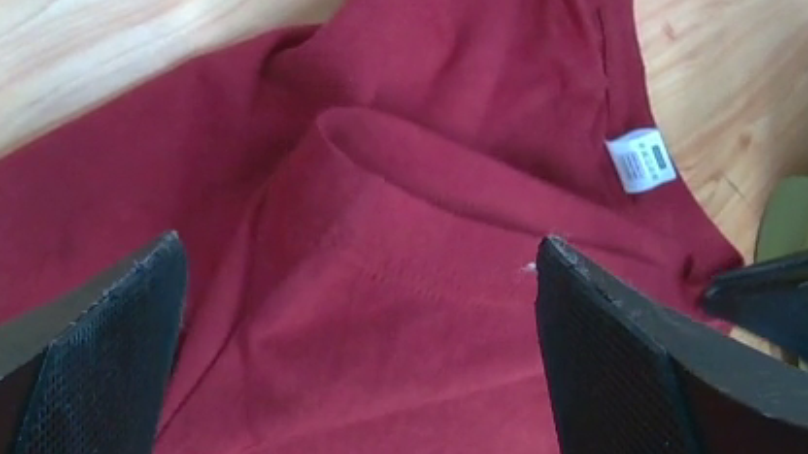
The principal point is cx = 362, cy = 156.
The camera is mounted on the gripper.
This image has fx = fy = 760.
(1) from the fingertips to the label, what's the x, y, z offset in mm? axes are x right, y down, z forward.
Solution: 113, -21, 154
